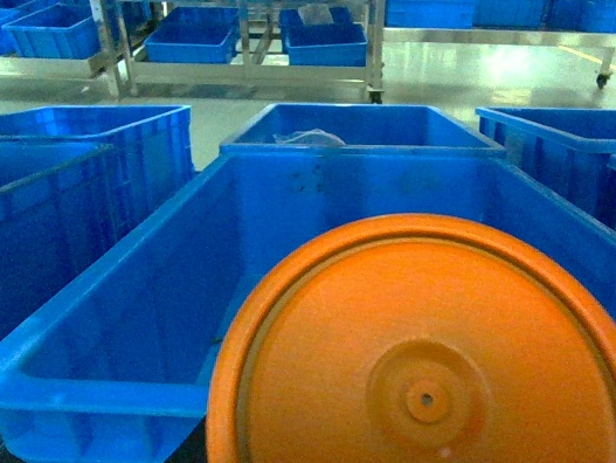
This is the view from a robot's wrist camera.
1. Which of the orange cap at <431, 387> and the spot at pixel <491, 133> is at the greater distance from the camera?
The spot at pixel <491, 133>
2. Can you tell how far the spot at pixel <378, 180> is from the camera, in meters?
Approx. 0.558 meters
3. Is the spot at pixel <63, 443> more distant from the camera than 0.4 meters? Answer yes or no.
No
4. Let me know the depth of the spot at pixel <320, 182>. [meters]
Approx. 0.561 meters
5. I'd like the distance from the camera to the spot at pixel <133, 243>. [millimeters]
Approx. 288 millimeters
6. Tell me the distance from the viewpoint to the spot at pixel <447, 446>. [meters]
Approx. 0.076 meters
